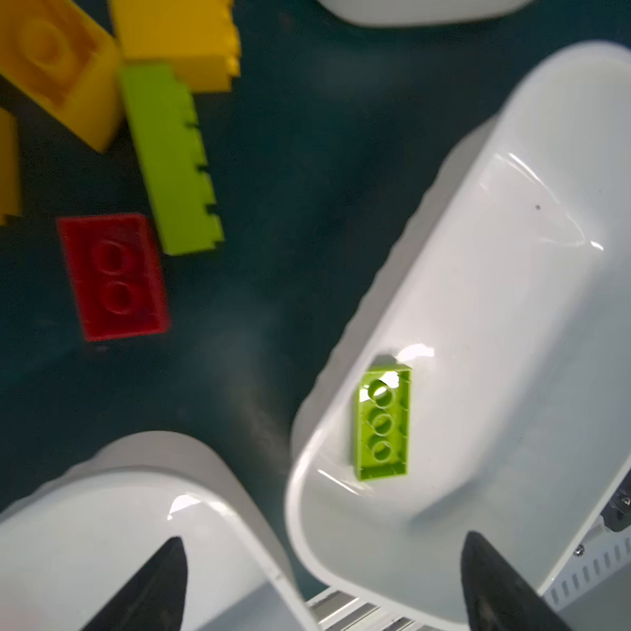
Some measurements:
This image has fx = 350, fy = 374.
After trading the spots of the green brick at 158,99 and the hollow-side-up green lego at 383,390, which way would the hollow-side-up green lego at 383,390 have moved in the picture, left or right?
left
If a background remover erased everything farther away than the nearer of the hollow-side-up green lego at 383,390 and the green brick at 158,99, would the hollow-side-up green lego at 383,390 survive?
no
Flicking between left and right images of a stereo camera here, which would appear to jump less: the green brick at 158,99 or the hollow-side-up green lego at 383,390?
the hollow-side-up green lego
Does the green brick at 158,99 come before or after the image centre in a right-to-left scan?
after
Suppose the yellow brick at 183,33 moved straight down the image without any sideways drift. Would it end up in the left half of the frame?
yes
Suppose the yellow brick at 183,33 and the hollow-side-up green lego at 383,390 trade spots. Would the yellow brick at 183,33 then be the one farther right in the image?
yes
